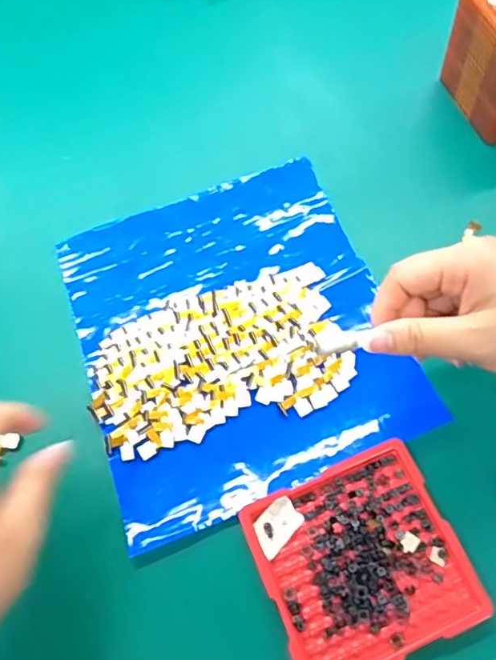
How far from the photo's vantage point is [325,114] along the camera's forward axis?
0.443 metres

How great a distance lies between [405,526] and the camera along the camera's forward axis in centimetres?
29.9

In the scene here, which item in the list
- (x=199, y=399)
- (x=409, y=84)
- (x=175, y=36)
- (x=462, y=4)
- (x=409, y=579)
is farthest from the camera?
(x=175, y=36)

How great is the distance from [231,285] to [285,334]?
5.2 centimetres

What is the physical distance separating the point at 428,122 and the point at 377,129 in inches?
1.70

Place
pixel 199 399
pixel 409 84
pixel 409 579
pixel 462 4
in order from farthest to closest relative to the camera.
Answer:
pixel 409 84, pixel 462 4, pixel 199 399, pixel 409 579

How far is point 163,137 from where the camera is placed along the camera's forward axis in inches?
17.76

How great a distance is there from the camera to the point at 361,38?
0.481 metres

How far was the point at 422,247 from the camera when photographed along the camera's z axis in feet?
1.250

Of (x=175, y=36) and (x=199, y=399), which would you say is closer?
(x=199, y=399)

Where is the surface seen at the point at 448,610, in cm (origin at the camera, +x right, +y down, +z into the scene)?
(10.2, 14.3, 27.7)

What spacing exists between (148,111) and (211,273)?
0.539ft

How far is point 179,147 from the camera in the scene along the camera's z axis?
17.45 inches

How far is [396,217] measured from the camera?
0.397 metres

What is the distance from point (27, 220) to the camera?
438 mm

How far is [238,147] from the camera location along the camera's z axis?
43.5 cm

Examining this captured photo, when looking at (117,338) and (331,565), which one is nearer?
(331,565)

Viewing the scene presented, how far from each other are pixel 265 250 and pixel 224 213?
4.5 cm

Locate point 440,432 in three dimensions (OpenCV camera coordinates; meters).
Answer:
(0.112, 0.060, 0.321)

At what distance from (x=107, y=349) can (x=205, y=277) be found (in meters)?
0.081

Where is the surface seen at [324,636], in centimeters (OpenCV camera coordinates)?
(3.9, 15.5, 27.9)

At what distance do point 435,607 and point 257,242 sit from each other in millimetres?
251
